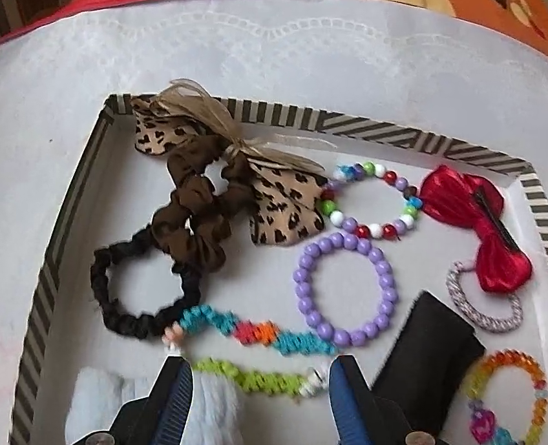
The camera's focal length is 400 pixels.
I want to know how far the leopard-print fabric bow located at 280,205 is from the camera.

24.3 centimeters

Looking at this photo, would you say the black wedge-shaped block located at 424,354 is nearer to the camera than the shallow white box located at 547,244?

Yep

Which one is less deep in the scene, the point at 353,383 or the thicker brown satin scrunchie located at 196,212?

The point at 353,383

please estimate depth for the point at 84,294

20.4 centimeters

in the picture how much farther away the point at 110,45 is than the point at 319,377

8.6 centimeters

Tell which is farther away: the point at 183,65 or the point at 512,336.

The point at 183,65

